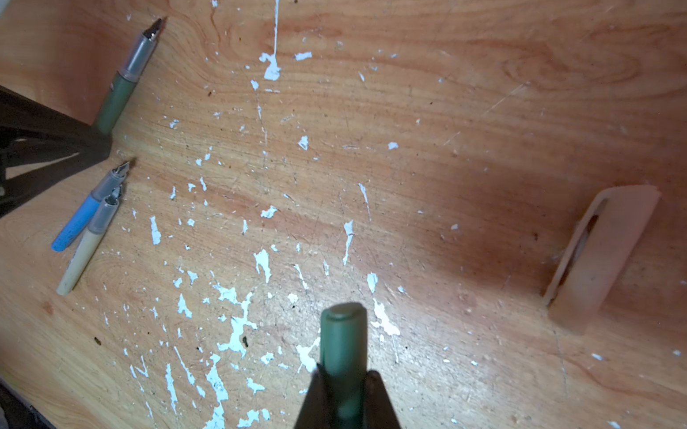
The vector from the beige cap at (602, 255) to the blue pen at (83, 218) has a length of 32.8 cm.
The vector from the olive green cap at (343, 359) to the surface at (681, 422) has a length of 13.8 cm.
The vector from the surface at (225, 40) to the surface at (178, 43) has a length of 4.0 cm.
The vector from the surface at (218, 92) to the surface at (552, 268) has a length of 20.0 cm.
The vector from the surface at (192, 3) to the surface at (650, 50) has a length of 23.3 cm.
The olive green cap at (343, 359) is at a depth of 8.4 cm.
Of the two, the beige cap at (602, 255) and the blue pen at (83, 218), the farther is the blue pen.
